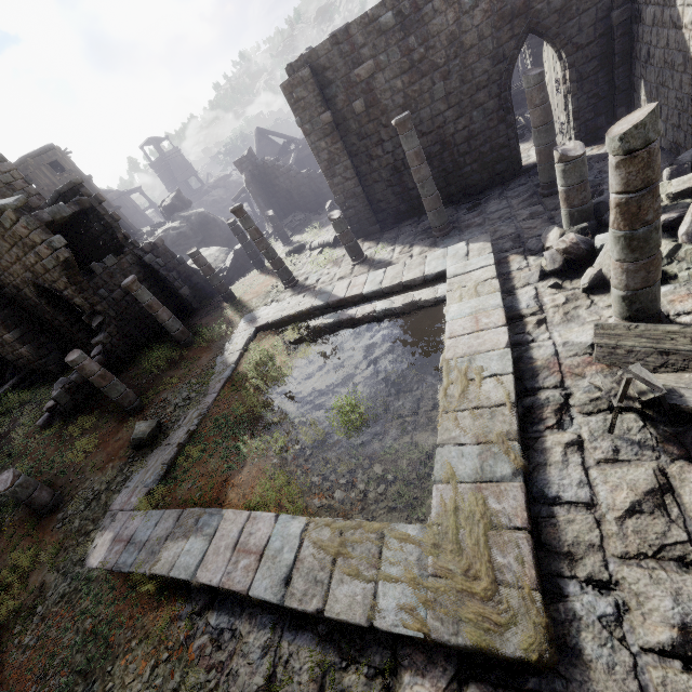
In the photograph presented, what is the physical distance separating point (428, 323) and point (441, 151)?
8048 millimetres

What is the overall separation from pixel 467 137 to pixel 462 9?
354 cm

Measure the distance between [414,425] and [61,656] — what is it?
25.1ft

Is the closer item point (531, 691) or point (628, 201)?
point (531, 691)

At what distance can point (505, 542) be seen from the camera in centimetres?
420

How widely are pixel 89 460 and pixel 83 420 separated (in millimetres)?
1862

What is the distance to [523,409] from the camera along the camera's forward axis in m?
5.77

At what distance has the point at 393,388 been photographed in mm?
8016

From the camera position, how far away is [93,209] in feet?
48.6

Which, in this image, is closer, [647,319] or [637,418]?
[637,418]

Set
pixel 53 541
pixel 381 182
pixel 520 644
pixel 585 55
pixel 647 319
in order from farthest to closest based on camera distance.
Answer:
pixel 381 182, pixel 585 55, pixel 53 541, pixel 647 319, pixel 520 644

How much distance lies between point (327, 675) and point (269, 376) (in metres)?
7.76

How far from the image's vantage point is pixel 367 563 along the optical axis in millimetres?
4785

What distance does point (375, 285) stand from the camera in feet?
36.2

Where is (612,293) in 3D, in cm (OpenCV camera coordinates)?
(430, -85, 558)

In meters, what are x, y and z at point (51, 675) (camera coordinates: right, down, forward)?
(-5.10, 5.70, 5.99)

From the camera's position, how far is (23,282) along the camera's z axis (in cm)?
1431

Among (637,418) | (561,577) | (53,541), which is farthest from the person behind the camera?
(53,541)

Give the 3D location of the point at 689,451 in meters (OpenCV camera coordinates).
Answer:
(4.24, 1.30, 4.27)

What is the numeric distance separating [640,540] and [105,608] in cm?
890

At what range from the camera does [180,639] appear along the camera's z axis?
5.56 m

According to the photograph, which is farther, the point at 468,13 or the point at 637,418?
the point at 468,13

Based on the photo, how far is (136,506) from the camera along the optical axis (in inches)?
327
